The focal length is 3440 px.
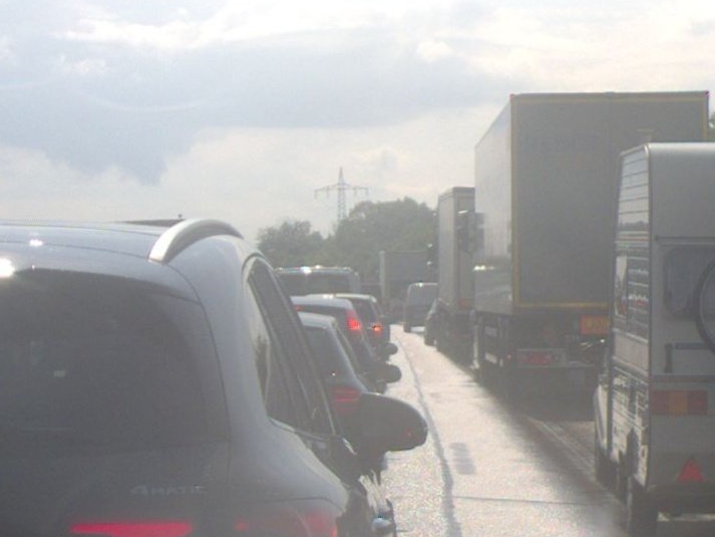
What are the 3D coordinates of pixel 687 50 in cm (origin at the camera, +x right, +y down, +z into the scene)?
(420, -276, 4417)

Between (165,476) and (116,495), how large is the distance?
0.30 ft

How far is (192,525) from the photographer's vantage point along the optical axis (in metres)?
5.87

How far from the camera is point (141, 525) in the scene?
5.83 meters

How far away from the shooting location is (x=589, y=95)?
44.3 m

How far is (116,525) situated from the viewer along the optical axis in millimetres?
5755

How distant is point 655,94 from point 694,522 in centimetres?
2508

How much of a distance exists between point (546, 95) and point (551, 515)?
21.1m

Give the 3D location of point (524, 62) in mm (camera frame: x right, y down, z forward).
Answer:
(2159, -2638, 44688)

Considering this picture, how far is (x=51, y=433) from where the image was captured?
6837 millimetres

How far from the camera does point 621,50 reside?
145 ft

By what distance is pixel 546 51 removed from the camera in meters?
44.2

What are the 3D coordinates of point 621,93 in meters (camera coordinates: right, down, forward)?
(3.36, -2.21, 44.12)

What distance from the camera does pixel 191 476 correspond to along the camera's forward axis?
5950 mm

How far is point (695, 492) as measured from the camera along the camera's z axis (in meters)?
19.4
